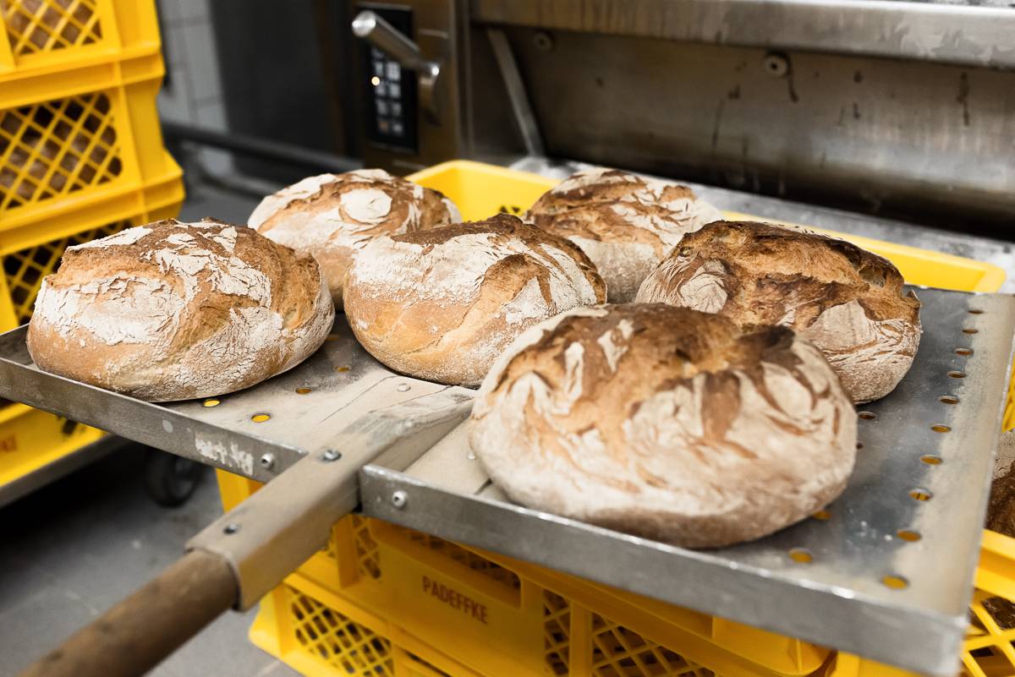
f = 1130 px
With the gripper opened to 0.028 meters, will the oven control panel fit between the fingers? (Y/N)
N
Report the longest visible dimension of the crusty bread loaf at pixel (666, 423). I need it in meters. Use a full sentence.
The true length of the crusty bread loaf at pixel (666, 423), not its pixel size, is 0.24 meters.
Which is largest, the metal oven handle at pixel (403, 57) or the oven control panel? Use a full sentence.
For the metal oven handle at pixel (403, 57) versus the oven control panel, the larger object is the oven control panel.
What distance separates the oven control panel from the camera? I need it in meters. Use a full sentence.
The range from the camera to the oven control panel is 1.39 meters.
